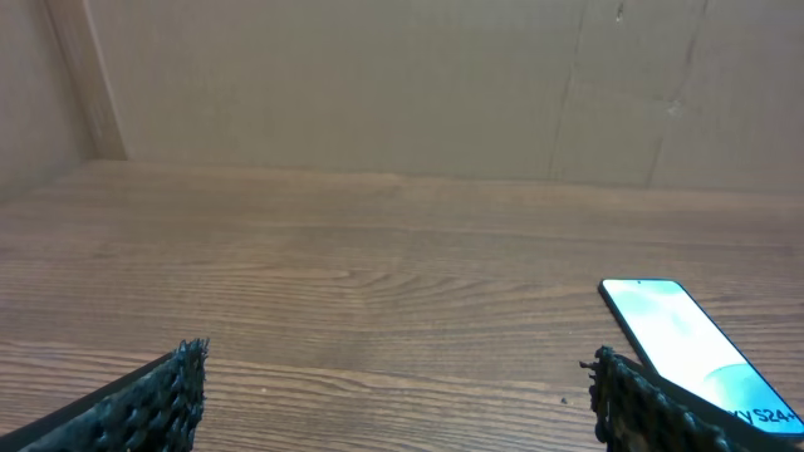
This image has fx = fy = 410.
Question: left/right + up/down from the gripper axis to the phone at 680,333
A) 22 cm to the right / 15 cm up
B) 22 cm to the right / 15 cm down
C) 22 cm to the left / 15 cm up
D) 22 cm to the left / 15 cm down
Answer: B)

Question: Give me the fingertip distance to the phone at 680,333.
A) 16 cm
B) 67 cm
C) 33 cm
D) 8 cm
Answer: C)

